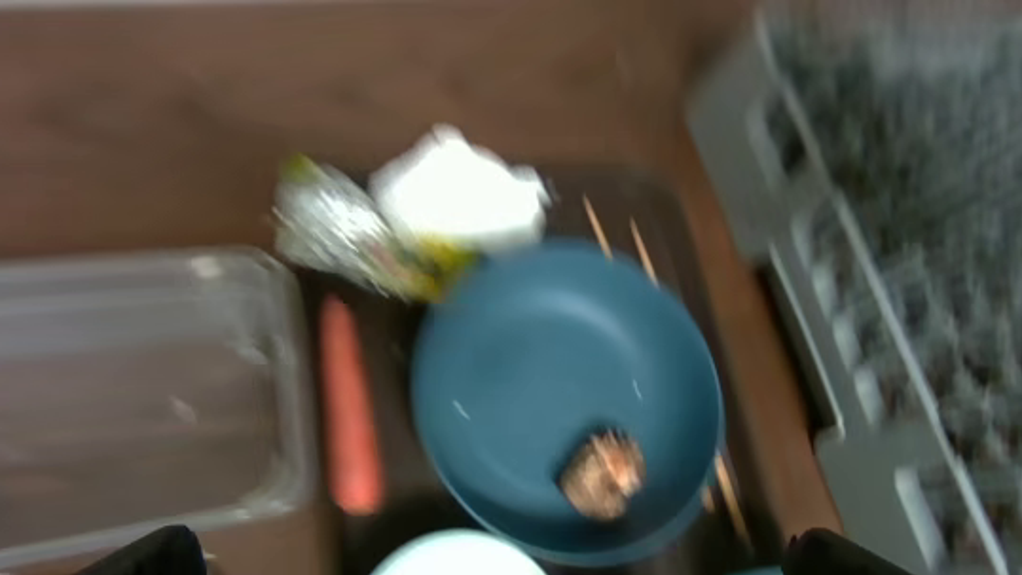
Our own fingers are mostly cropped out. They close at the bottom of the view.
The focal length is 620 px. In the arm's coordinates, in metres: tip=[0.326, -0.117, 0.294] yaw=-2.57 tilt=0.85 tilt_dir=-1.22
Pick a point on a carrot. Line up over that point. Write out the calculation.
Carrot: pixel (353, 452)
Spot straight below the gripper: (376, 571)
Error right in the image ≈ -0.017 m
Error up in the image ≈ 0.066 m
Image right, in the arm's axes = (cos(yaw), sin(yaw)) = (cos(-2.57), sin(-2.57)) = (-0.841, -0.541)
Image up, in the arm's axes = (-sin(yaw), cos(yaw)) = (0.541, -0.841)
Move = error right × image right + error up × image up = -0.017 × (-0.841, -0.541) + 0.066 × (0.541, -0.841) = (0.050, -0.046) m
New position = tip + move = (0.326, -0.117) + (0.050, -0.046) = (0.376, -0.163) m
Length of the move = √(0.050² + (-0.046)²) = 0.068 m
Lined up before the move (within 0.02 m)? 0.068 ≥ 0.02, so no
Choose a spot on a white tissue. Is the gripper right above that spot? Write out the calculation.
White tissue: pixel (450, 196)
Spot straight below the gripper: (376, 571)
Error right in the image ≈ 0.031 m
Error up in the image ≈ 0.246 m
Image right, in the arm's axes = (cos(yaw), sin(yaw)) = (cos(-2.57), sin(-2.57)) = (-0.841, -0.541)
Image up, in the arm's axes = (-sin(yaw), cos(yaw)) = (0.541, -0.841)
Move = error right × image right + error up × image up = 0.031 × (-0.841, -0.541) + 0.246 × (0.541, -0.841) = (0.107, -0.224) m
New position = tip + move = (0.326, -0.117) + (0.107, -0.224) = (0.433, -0.341) m
Length of the move = √(0.107² + (-0.224)²) = 0.248 m
Lined up (within 0.02 m)? 0.248 ≥ 0.02, so no
